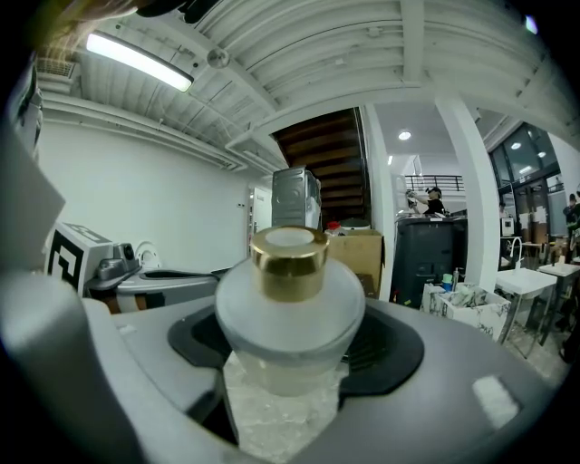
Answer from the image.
What's the depth to the spot at (310, 128), in m? Answer in JSON.
Answer:
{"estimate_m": 1.67}
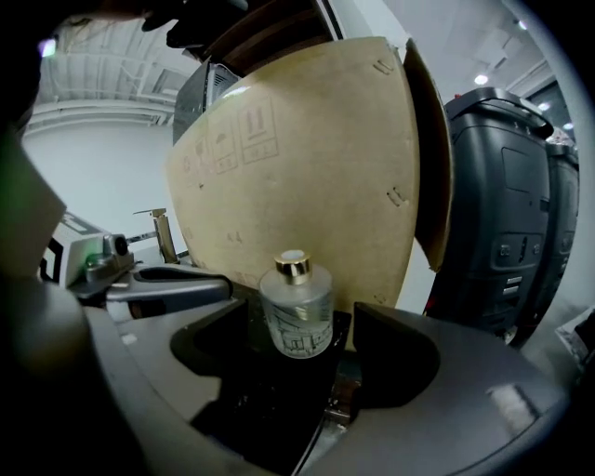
What's the depth to the spot at (336, 196), in m? Answer in JSON.
Answer:
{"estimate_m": 0.13}
